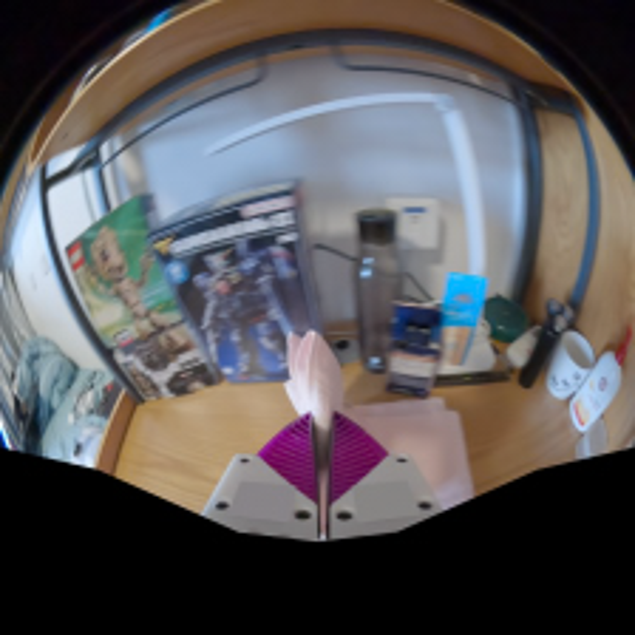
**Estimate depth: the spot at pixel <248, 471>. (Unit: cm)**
Approximately 8.5 cm.

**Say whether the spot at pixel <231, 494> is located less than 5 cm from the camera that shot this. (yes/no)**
No

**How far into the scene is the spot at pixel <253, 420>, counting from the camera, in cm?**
Roughly 37.0 cm from the viewpoint.

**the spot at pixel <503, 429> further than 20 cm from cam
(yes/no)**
Yes

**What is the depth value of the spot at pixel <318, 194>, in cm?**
38.7 cm or so.

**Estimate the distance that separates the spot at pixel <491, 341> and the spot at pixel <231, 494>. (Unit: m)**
Around 0.503 m, point to point.

